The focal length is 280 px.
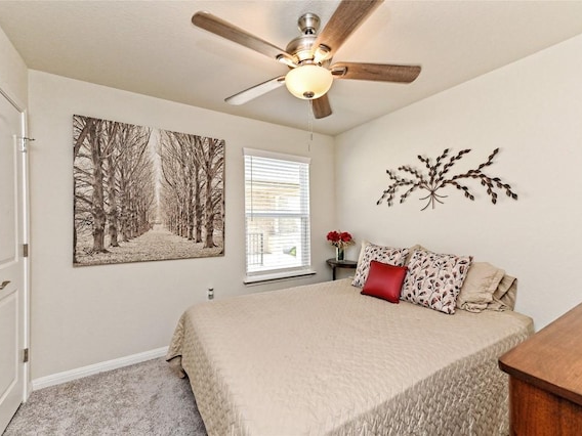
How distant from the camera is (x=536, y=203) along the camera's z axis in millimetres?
2010

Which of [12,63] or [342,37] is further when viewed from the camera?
[12,63]

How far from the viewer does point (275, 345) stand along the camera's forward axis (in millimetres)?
1488

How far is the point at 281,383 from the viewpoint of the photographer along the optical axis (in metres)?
1.15

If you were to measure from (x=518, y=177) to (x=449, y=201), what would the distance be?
0.55 meters

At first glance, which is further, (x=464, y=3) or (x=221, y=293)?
(x=221, y=293)

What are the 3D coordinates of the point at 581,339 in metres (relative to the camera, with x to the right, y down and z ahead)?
(1.04, 0.44, 0.97)

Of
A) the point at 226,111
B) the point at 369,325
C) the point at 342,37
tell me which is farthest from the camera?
the point at 226,111

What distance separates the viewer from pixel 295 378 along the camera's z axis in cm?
118

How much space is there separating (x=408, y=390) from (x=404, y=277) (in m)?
1.26

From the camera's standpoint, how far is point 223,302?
223 cm

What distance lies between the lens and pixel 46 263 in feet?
7.46

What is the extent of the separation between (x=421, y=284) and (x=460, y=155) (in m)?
1.22

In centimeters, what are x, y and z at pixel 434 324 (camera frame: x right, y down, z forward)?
(92, 68, 174)

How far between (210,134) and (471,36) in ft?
7.92

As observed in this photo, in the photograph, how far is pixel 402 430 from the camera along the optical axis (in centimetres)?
109

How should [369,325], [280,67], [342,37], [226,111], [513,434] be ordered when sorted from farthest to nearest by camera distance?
[226,111]
[280,67]
[369,325]
[342,37]
[513,434]

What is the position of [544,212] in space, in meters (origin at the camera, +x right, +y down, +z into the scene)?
(1.84, -0.04, 1.97)

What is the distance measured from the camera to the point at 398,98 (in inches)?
108

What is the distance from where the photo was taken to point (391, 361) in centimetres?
129

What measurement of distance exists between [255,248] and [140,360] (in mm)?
1552

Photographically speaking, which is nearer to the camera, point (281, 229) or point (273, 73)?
point (273, 73)

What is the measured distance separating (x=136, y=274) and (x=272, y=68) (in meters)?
2.20
